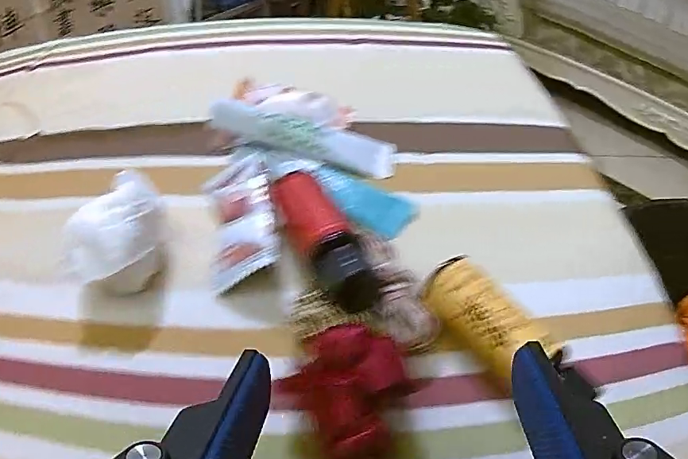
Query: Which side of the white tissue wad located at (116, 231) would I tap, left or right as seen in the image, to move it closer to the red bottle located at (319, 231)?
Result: left
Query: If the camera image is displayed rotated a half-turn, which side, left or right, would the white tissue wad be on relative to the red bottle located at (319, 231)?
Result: right
